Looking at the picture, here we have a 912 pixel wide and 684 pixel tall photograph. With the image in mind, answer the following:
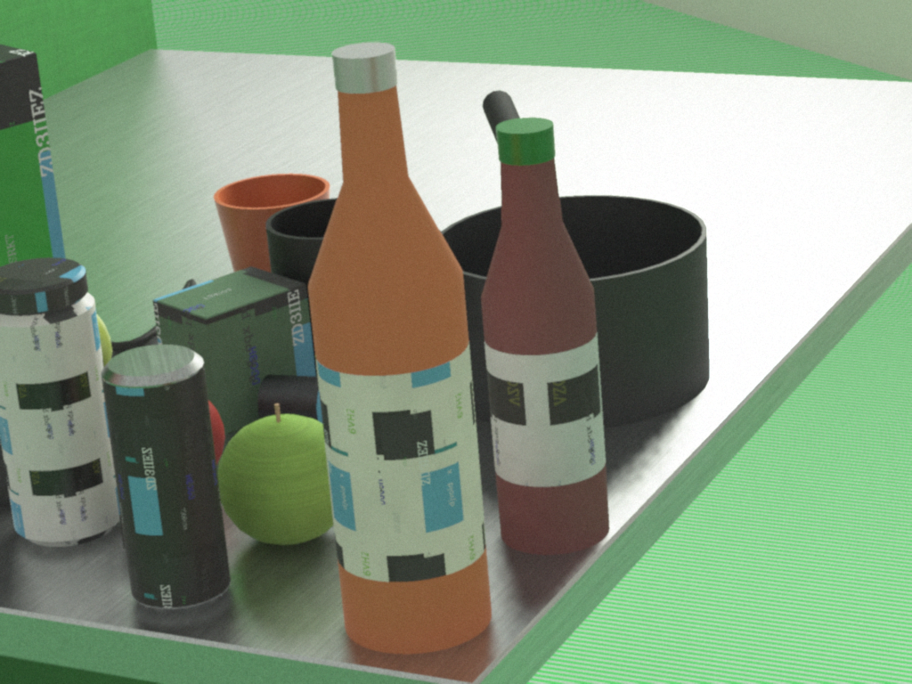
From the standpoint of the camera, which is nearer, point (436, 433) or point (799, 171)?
point (436, 433)

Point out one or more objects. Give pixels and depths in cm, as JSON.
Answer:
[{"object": "jar", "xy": [53, 405], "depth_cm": 141.9}]

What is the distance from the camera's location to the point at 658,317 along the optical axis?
5.055 ft

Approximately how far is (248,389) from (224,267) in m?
0.315

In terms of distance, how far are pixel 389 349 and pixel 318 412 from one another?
1.086 feet

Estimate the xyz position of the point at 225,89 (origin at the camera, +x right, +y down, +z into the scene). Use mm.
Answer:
(-211, -232, 2379)

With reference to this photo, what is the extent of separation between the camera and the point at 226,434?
1.592 metres

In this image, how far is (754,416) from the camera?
1593mm

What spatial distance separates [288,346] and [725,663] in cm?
148.4

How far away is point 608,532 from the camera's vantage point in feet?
4.634

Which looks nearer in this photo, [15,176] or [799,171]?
[15,176]

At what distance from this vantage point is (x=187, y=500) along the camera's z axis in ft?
4.399

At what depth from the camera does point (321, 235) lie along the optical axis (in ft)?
5.569

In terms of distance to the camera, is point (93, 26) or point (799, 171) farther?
point (93, 26)

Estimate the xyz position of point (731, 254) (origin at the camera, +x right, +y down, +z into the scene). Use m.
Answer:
(0.195, -0.062, 1.831)

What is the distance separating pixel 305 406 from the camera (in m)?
1.568

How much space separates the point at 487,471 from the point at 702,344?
0.171m

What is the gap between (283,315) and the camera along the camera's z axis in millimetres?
1600
